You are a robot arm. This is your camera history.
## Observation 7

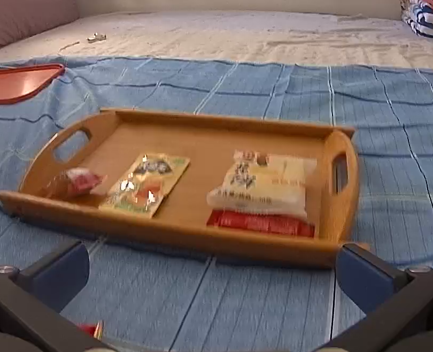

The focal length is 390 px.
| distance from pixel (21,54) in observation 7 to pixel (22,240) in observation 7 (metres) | 1.03 |
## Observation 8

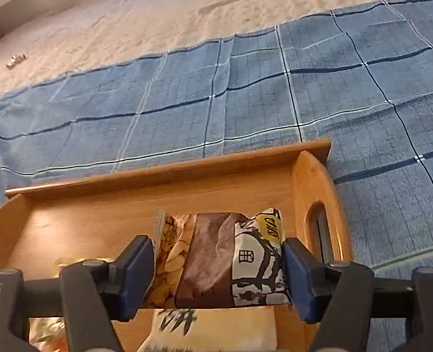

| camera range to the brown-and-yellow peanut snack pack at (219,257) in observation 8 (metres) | 0.13 |
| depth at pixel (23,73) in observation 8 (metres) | 0.91 |
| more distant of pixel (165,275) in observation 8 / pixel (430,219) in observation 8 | pixel (430,219) in observation 8 |
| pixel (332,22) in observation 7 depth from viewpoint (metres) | 1.37 |
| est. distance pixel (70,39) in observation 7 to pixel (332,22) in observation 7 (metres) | 0.97 |
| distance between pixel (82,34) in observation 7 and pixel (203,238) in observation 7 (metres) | 1.24 |
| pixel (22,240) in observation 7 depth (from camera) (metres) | 0.36 |
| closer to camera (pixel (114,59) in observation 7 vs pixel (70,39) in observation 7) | pixel (114,59) in observation 7 |
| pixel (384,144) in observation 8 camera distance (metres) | 0.36 |
